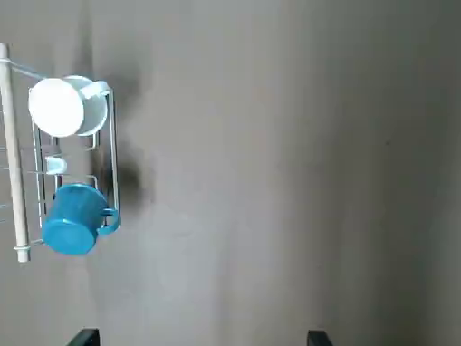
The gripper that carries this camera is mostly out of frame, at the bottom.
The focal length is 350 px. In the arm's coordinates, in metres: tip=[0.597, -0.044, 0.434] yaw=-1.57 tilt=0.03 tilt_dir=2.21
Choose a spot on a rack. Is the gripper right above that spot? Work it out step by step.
Rack: pixel (11, 154)
Going straight down, the gripper lands at: (230, 215)
Error right in the image ~ -0.242 m
Error up in the image ~ 0.092 m
Image right, in the arm's axes = (cos(yaw), sin(yaw)) = (cos(-1.57), sin(-1.57)) = (0.001, -1.000)
Image up, in the arm's axes = (-sin(yaw), cos(yaw)) = (1.000, 0.001)
Move = error right * image right + error up * image up = -0.242 * (0.001, -1.000) + 0.092 * (1.000, 0.001) = (0.092, 0.242) m
Goal = tip + move = (0.597, -0.044) + (0.092, 0.242) = (0.689, 0.198) m
Length of the move = sqrt(0.092**2 + 0.242**2) = 0.259 m
Lined up (within 0.02 m)? 0.259 >= 0.02, so no
